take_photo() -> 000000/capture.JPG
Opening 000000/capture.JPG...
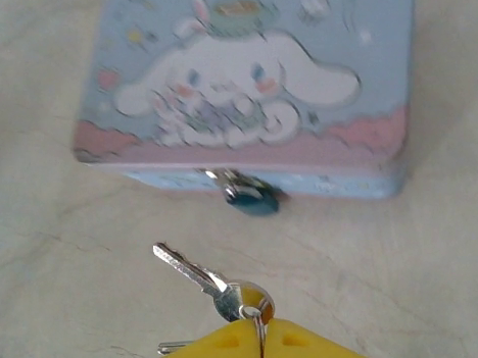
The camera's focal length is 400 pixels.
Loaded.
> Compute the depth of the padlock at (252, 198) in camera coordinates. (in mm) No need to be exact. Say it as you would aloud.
two hundred twenty-five millimetres
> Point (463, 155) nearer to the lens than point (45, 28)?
yes
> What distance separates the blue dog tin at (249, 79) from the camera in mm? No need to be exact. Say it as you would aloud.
one hundred ninety-one millimetres
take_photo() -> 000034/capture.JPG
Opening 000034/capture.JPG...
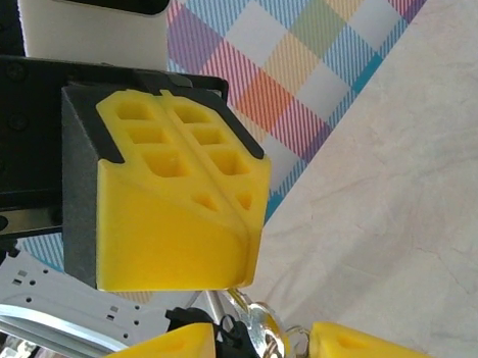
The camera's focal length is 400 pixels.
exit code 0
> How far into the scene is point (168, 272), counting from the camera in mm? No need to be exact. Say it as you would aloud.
ninety-five millimetres
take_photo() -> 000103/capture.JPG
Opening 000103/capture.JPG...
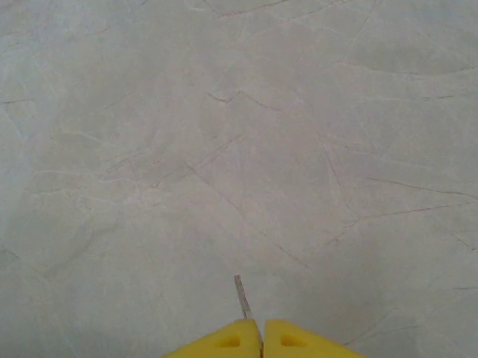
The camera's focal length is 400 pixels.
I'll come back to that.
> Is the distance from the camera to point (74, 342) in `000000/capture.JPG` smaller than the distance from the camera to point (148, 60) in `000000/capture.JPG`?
no
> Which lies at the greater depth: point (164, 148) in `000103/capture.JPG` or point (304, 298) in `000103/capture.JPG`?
point (164, 148) in `000103/capture.JPG`
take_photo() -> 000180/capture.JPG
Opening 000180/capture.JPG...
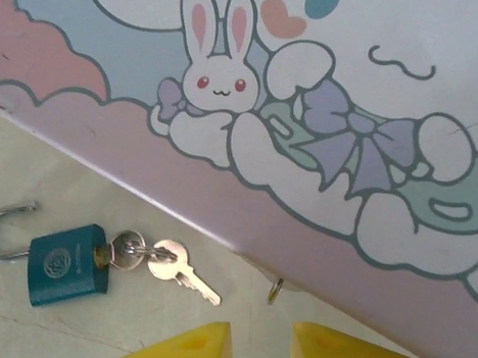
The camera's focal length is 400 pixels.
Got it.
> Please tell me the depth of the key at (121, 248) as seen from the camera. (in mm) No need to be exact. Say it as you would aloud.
one hundred forty-five millimetres
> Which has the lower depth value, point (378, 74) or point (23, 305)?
point (378, 74)
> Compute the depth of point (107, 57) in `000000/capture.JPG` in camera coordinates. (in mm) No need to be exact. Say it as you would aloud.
two hundred thirty-one millimetres
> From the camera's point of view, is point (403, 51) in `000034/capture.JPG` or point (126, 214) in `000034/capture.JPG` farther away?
point (403, 51) in `000034/capture.JPG`
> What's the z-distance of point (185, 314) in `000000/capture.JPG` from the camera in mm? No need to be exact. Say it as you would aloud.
two hundred fifty-four millimetres
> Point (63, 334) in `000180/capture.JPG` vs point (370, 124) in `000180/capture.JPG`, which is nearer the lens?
point (370, 124) in `000180/capture.JPG`
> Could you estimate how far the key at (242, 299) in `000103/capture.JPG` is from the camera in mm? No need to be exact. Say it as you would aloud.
one hundred fifty millimetres
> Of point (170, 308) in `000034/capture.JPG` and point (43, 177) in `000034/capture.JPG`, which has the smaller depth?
point (43, 177) in `000034/capture.JPG`
